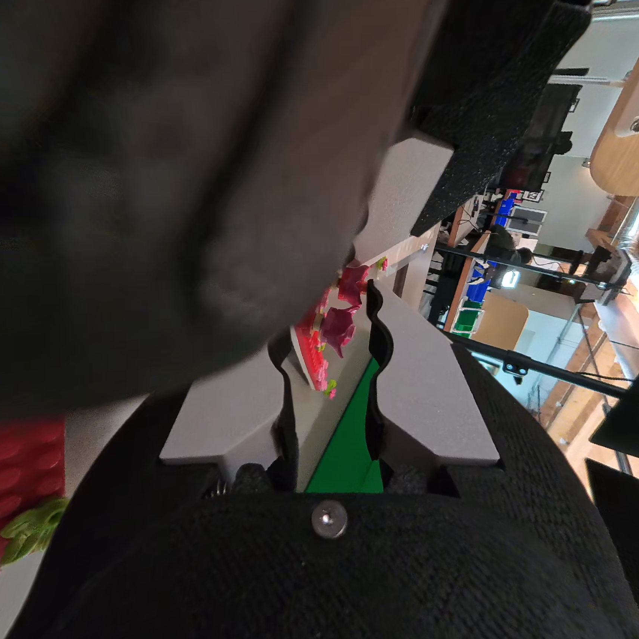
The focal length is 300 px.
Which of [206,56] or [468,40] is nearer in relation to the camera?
[206,56]

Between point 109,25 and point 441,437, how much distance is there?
0.081m

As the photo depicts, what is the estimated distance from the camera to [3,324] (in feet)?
0.105

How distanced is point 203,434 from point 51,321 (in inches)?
1.83

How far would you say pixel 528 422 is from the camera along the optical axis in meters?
0.069

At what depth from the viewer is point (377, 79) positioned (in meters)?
0.065

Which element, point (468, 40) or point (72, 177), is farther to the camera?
point (468, 40)

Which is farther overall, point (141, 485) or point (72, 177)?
point (141, 485)

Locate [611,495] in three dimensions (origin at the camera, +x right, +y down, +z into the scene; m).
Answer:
(0.422, 0.253, 0.425)

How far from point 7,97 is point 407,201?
0.317ft

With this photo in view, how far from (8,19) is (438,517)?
8.1 centimetres

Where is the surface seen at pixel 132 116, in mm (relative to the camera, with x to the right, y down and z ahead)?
(-19, -21, 31)

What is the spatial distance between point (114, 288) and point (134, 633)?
45 millimetres

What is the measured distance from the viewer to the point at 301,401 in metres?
0.243

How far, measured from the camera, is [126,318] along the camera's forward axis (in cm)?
3.3

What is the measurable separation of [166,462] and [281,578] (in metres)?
0.034

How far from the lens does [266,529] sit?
0.166 feet

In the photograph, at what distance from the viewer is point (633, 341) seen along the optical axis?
138.35 inches

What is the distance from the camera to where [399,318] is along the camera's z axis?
0.104 metres

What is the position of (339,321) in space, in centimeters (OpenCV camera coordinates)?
(0.9, 0.1, 12.8)

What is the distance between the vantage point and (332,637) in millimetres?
40
